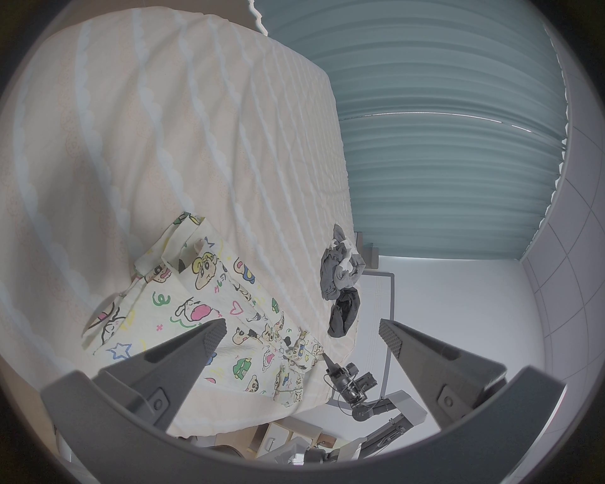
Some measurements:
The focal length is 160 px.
[request] depth of pixel (264, 284)
[cm]
[reply] Roughly 31.8 cm.
[request] Is it pixel (429, 149) or pixel (433, 289) that's farther from the camera?
[reply] Pixel (433, 289).
[request] How far is pixel (408, 212) from me, looking through this camera, in cm?
[reply] Roughly 152.0 cm.
[request] Tell me which of pixel (424, 175) and pixel (197, 323) is more distant from the lens.
[reply] Pixel (424, 175).
[request] What depth does the camera see pixel (293, 209) at, in cm?
[reply] Roughly 42.3 cm.
[request] Next, the distance between pixel (408, 212) and pixel (433, 289). [cm]
[reply] Roughly 94.6 cm.
